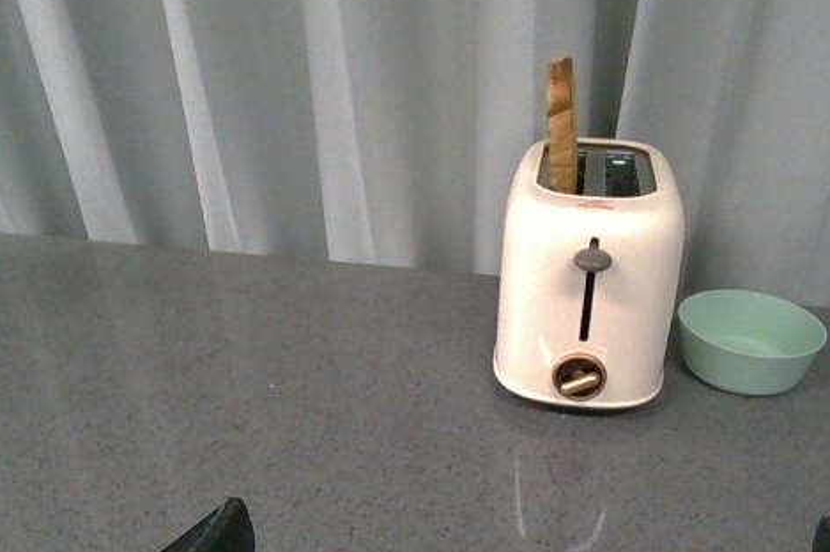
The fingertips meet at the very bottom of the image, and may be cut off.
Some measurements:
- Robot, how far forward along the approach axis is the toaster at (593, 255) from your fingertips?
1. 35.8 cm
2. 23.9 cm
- 1
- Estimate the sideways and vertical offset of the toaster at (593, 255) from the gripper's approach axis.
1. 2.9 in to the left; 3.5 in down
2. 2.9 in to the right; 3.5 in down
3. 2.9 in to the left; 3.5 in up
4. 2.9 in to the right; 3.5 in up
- 2
